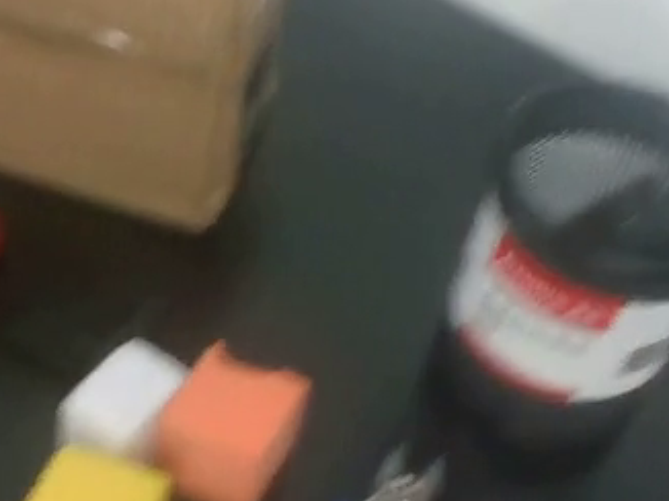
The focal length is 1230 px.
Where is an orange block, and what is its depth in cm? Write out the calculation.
Pixel: (230, 426)
Endpoints: (191, 499), (257, 367)
Size in pixels = sqrt((257 - 191)^2 + (499 - 367)^2) = 148 px
Physical size: about 4.9 cm
Distance from the camera = focal length * physical size / size in pixels = 1230 * 4.9 / 148 = 40.7 cm
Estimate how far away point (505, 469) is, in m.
0.441
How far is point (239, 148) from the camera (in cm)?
48.9
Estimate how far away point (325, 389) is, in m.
0.453
